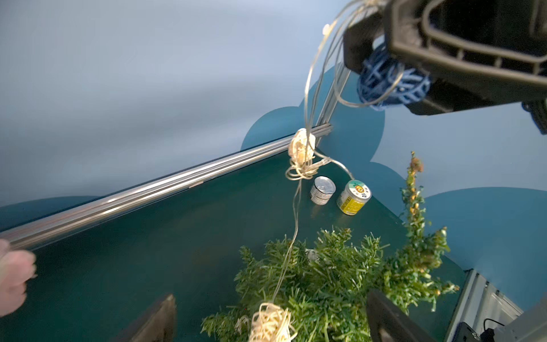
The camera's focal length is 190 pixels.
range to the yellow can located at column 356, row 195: 24 in
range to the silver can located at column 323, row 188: 25 in
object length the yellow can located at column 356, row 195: 4 in
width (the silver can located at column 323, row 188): 3 in
